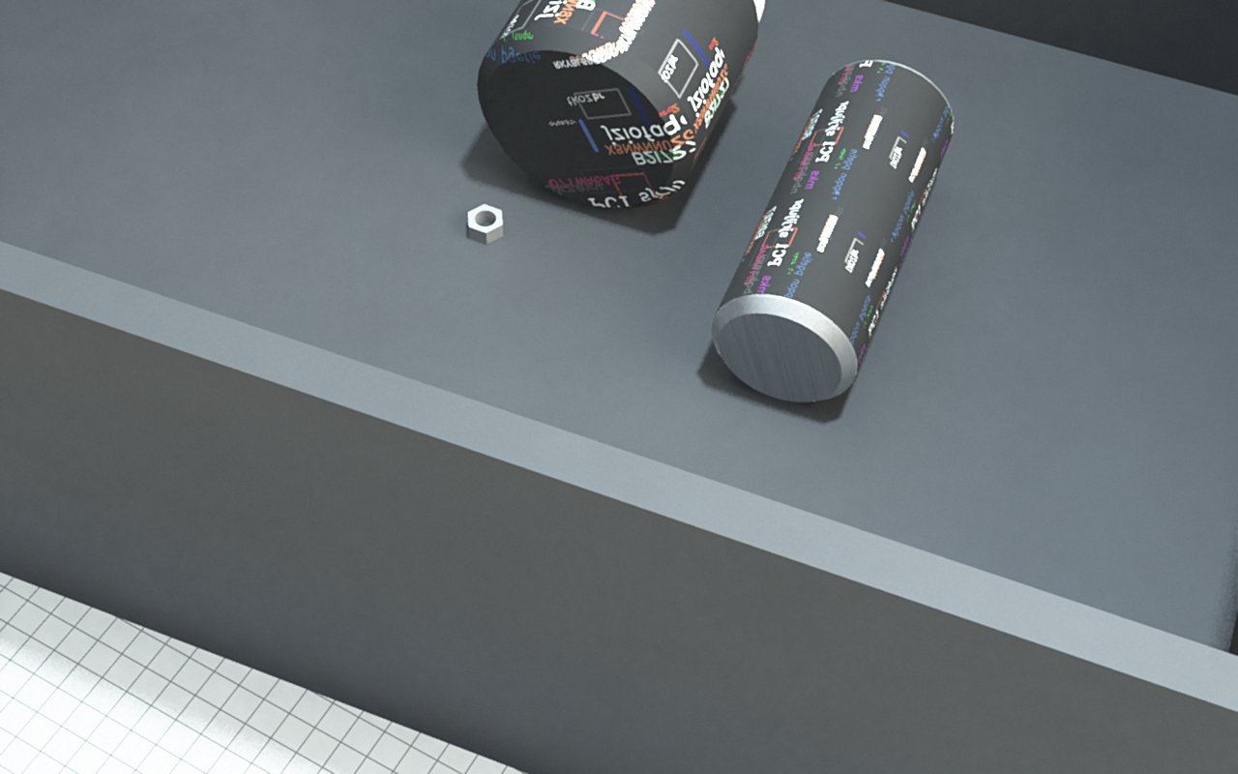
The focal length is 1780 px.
### what depth is the point at (256, 158) at
No need to be exact.
The point at (256, 158) has a depth from the camera of 28 in.

### Estimate the camera's range to the point at (472, 45). No need to be exact.
The camera sees the point at (472, 45) at a depth of 29 in.

### How far off is the nut seen at (486, 217) from the point at (965, 700)? No need to be exact.
The nut seen at (486, 217) lies at a distance from the point at (965, 700) of about 13 in.

### Give the 3D distance separating the can seen at (834, 233) and the point at (602, 563). No need to be exact.
The 3D distance between the can seen at (834, 233) and the point at (602, 563) comes to 9 in.

### How far do you reckon the point at (256, 158) is from the point at (171, 257)? No need to be exact.
The point at (171, 257) lies at a distance from the point at (256, 158) of about 2 in.

### Is it the case that the point at (171, 257) is closer to the camera than the point at (965, 700)?
nope

### From this vantage point, how far off is the nut seen at (486, 217)? No need to be exact.
From where the picture was taken, the nut seen at (486, 217) is about 27 in away.

### Looking at this photo, what's the depth of the can seen at (834, 233)? No need to be exact.
The distance from the camera to the can seen at (834, 233) is 24 in.

